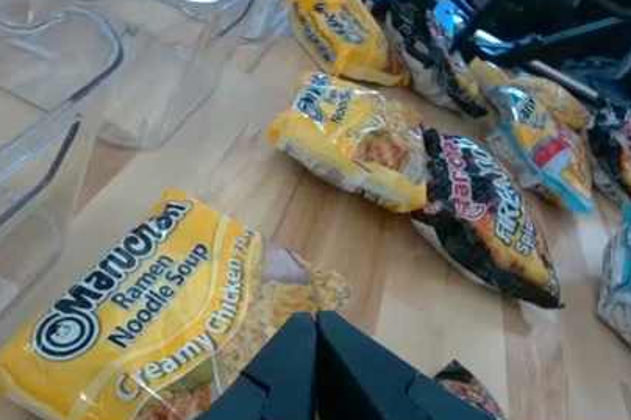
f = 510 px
How far must you still advance to be level with the yellow packet at (144, 320)?
Options: 81mm | 131mm
81mm
Please report the left/right offset of the yellow packet at (144, 320) from the gripper.
Options: 58mm to the right | 58mm to the left
58mm to the left
